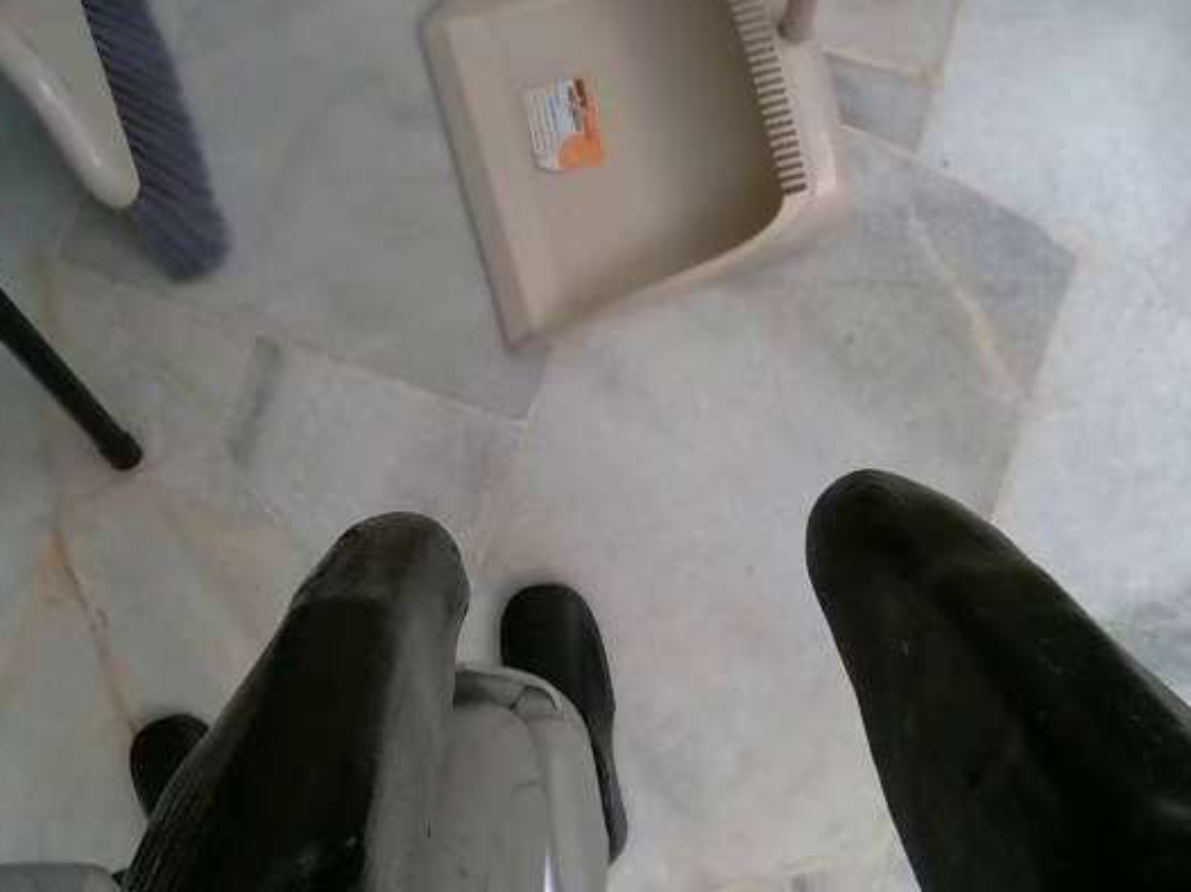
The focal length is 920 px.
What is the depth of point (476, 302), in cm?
63.8
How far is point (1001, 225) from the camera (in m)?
0.62
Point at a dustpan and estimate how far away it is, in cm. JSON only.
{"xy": [626, 155], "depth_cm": 62.0}
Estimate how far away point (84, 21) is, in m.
0.57
